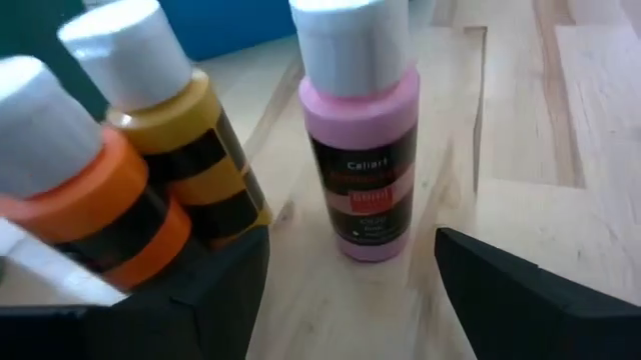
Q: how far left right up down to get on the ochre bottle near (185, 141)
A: left: 5.3 cm, up: 3.3 cm
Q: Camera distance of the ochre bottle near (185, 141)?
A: 10.1 cm
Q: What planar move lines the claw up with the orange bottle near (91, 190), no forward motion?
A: left: 6.7 cm, up: 2.6 cm
